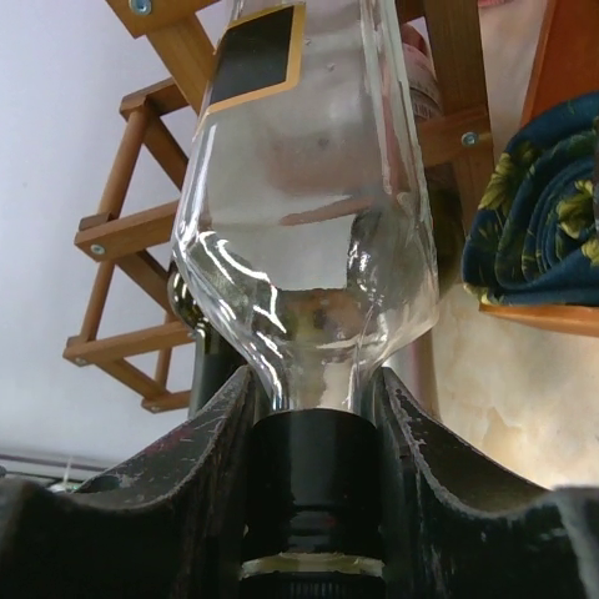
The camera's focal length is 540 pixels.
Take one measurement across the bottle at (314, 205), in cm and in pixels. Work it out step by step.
Physical size ≈ 6.2 cm
Edges: (181, 205), (428, 205)
Size in pixels = 428 - 181 = 247 px
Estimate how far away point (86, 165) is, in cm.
54.6
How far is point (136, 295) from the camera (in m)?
0.645
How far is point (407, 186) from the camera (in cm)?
13.2
